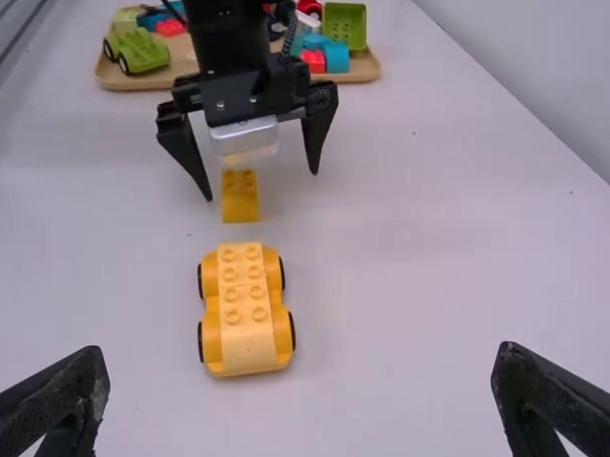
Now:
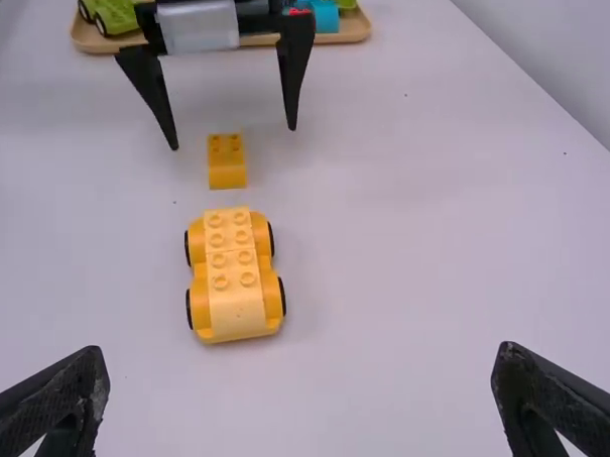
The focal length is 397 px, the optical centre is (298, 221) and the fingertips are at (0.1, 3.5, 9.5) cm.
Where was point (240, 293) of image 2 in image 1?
[251, 327]
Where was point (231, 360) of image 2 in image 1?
[240, 394]
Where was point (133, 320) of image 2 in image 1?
[145, 351]
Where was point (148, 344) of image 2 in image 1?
[159, 376]
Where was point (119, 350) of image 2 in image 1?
[129, 380]
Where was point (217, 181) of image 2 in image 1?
[230, 214]
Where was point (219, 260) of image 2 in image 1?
[231, 294]
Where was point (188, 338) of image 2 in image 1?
[198, 371]
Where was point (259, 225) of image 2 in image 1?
[271, 260]
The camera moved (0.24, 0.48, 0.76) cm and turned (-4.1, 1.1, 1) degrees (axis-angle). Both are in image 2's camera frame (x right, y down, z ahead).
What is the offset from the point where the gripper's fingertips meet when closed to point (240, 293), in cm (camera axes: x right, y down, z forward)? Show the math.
Same point in image 1: (251, 327)
Lens distortion: small
With the camera's turn undone = (251, 327) rotated by (4.1, -1.1, -1) degrees = (246, 298)
Shift in x = 246 - 240 = 6 px, too small to triangulate
Depth ≈ 23.3 cm
Right of the camera = (x - centre x) * depth / focal length = (240 - 298) * 23.3 / 397 = -3.4 cm
Down from the camera = (y - centre y) * depth / focal length = (293 - 221) * 23.3 / 397 = 4.2 cm
Offset = (right, down, depth) - fingertips = (-3.4, 4.2, 23.3) - (0.1, 3.5, 9.5) = (-3.5, 0.7, 13.8) cm
Between the fingers? no
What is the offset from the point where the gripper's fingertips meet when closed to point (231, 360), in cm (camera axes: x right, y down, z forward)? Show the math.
Same point in image 1: (240, 394)
Lens distortion: small
With the camera's turn undone = (240, 394) rotated by (4.1, -1.1, -1) degrees = (237, 363)
Shift in x = 237 - 231 = 6 px, too small to triangulate
Depth ≈ 24.6 cm
Right of the camera = (x - centre x) * depth / focal length = (231 - 298) * 24.6 / 397 = -4.2 cm
Down from the camera = (y - centre y) * depth / focal length = (360 - 221) * 24.6 / 397 = 8.6 cm
Offset = (right, down, depth) - fingertips = (-4.2, 8.6, 24.6) - (0.1, 3.5, 9.5) = (-4.3, 5.1, 15.1) cm
Between the fingers? no
